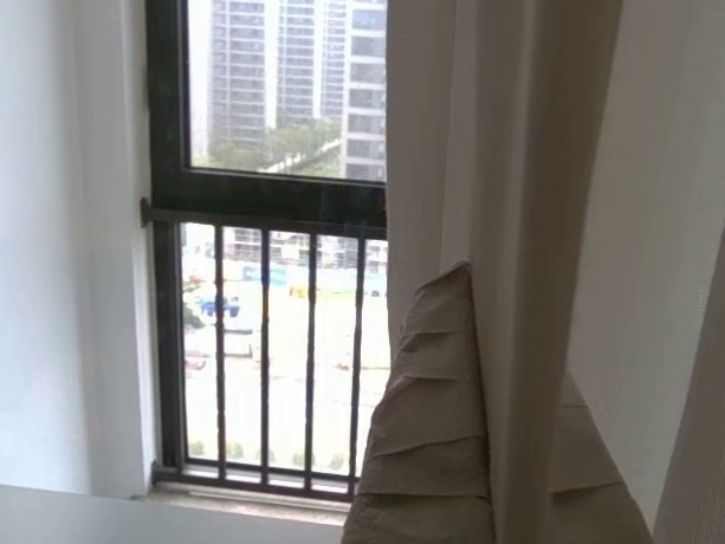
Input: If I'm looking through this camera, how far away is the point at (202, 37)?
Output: 6.4 feet.
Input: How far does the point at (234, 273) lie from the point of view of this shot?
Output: 6.6 feet.
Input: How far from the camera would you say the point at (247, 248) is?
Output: 6.6 feet.
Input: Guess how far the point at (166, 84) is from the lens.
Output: 6.4 feet.
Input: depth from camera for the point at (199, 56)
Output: 6.4 feet.
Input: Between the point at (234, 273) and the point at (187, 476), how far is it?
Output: 2.0 feet.
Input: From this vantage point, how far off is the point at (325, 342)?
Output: 6.6 feet.
